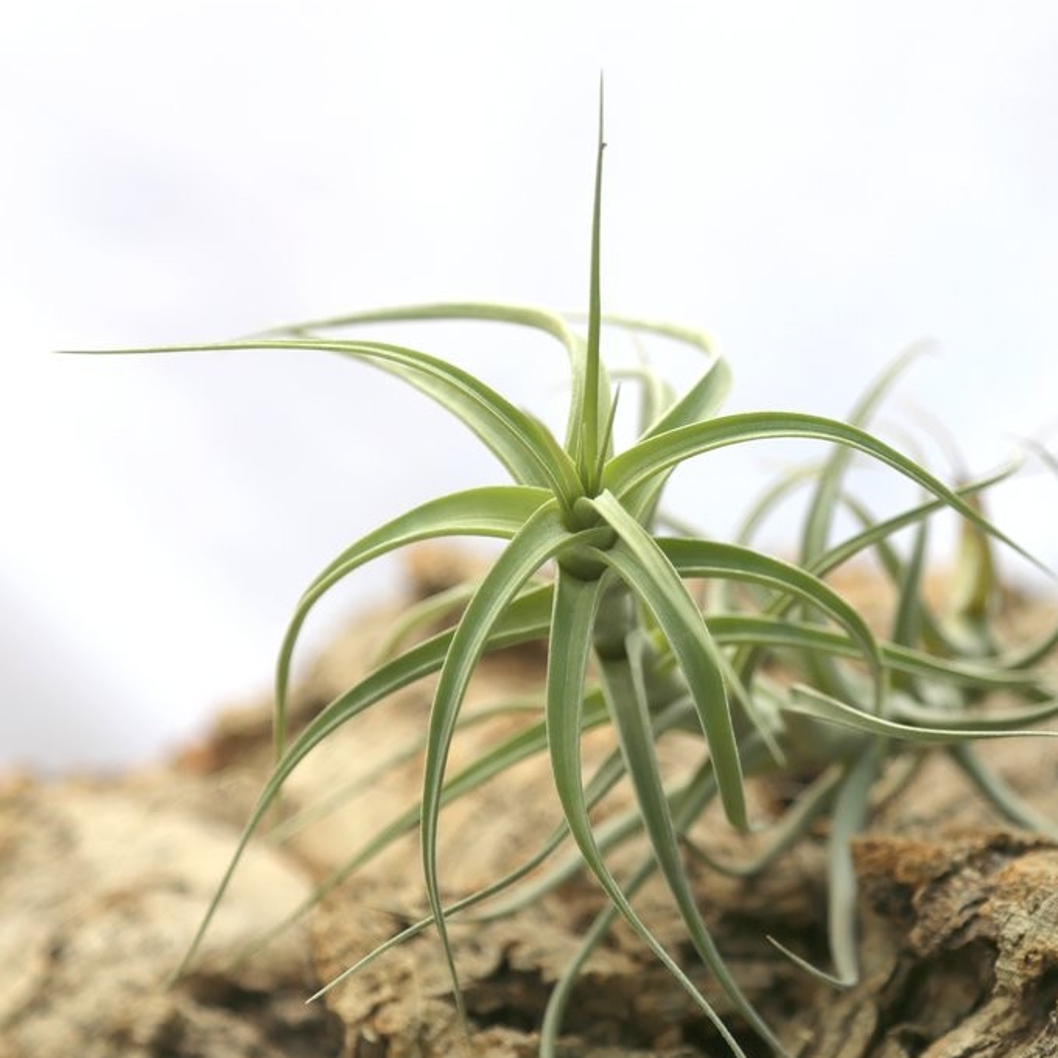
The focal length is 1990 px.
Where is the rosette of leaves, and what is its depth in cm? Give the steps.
Position in the image: (646, 643)
Edge pixels: (128, 352), (994, 797)
Apparent size = √((994 − 128)² + (797 − 352)²) = 974 px
Actual size ≈ 13.0 cm
Depth = focal length × actual size ÷ apparent size = 1990 × 13.0 ÷ 974 = 26.6 cm
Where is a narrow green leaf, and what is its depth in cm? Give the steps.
Position in the image: (458, 676)
Edge pixels: (458, 1005), (551, 500)
Apparent size = √((551 − 458)² + (1005 − 500)²) = 513 px
Actual size ≈ 6.2 cm
Depth = focal length × actual size ÷ apparent size = 1990 × 6.2 ÷ 513 = 24.1 cm
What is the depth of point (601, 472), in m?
0.253
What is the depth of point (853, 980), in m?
0.282
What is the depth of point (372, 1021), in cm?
29.4
